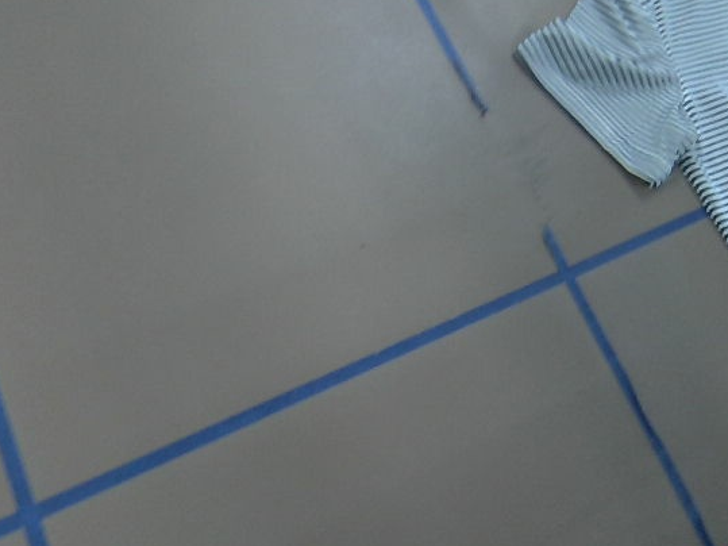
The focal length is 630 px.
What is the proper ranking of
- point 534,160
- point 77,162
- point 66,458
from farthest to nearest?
point 534,160
point 77,162
point 66,458

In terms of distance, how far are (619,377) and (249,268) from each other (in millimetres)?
287

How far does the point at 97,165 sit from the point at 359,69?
0.215 meters

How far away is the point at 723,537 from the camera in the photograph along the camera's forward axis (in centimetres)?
45.0

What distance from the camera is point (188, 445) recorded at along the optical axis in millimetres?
396

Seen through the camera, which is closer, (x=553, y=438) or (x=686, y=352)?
(x=553, y=438)

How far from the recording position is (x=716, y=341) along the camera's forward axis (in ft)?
1.644

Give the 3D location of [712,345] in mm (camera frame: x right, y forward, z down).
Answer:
(277, 499, 57)

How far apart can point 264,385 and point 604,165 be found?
33.6 cm

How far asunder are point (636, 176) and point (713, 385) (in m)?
0.181

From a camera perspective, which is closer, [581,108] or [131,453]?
[131,453]

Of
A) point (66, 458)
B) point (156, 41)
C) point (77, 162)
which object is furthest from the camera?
point (156, 41)

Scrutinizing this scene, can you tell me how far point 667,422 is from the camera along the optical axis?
470mm

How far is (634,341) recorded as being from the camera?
48.5 centimetres

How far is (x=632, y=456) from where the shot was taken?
1.496 ft

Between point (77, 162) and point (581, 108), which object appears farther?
point (581, 108)

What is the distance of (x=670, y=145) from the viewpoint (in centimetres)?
55.0

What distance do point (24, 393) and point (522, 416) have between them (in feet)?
1.083

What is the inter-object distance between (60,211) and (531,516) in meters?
0.382

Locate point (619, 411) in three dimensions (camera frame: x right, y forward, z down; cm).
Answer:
(18.9, 46.4, 10.3)

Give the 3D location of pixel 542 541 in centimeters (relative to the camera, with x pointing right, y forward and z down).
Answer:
(12.1, 42.3, 18.2)

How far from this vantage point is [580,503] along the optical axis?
43.7cm

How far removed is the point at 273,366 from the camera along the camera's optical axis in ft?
1.387
